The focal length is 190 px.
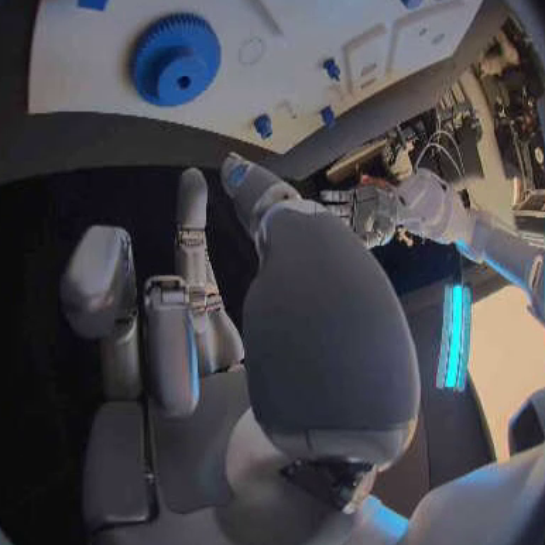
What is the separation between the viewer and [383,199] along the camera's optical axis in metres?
0.305

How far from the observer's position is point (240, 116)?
7.38 inches

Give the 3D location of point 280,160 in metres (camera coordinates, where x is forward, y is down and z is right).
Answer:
(0.408, -0.206, 0.022)

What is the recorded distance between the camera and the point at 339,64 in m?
0.160

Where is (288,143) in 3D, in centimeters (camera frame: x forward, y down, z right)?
(33.2, -19.7, 3.6)

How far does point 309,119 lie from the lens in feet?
0.886

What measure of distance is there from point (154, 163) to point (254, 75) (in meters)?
0.140

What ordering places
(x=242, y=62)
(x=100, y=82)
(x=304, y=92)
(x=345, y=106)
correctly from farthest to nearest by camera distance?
(x=345, y=106)
(x=304, y=92)
(x=242, y=62)
(x=100, y=82)

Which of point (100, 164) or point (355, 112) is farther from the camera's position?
point (355, 112)

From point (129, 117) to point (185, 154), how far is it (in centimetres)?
10.4

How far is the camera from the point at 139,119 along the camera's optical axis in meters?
0.112

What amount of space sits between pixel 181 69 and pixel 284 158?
36.3 centimetres

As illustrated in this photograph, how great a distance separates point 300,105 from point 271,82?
0.080 metres

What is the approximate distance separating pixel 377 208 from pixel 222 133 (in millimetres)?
275

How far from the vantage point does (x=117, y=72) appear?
2.50 inches

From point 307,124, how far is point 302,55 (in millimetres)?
160

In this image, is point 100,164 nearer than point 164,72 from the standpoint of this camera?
No

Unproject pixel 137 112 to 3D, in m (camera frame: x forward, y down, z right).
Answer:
(0.101, -0.100, -0.102)

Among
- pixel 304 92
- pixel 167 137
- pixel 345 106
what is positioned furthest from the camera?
pixel 345 106

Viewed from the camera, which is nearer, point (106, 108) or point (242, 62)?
point (106, 108)

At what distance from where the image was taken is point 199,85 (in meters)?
0.095

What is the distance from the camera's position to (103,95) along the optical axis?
0.069 metres

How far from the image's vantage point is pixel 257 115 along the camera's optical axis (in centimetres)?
19.9
